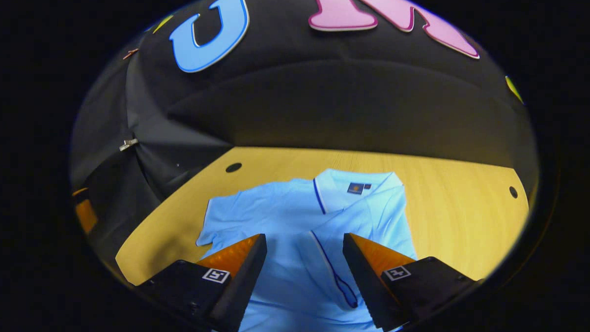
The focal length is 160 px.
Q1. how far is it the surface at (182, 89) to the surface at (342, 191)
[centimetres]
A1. ~56.8 centimetres

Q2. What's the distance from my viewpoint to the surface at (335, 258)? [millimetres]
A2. ~156 millimetres

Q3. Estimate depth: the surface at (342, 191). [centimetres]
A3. ~26.3 centimetres

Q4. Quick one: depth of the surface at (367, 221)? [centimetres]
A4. ~19.1 centimetres

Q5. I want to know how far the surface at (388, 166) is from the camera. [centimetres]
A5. ~29.4 centimetres

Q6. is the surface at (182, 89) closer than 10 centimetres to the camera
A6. no

